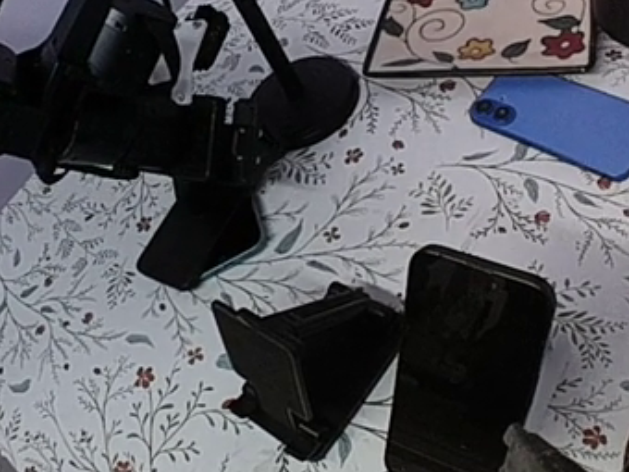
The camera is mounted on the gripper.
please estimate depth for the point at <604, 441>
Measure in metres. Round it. 0.33 metres
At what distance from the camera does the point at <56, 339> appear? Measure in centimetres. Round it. 53 centimetres
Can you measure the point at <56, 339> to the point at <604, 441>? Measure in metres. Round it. 0.45 metres
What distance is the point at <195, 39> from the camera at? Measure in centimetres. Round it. 47 centimetres
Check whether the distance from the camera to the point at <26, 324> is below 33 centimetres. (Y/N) N
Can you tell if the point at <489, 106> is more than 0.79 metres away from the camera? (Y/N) N
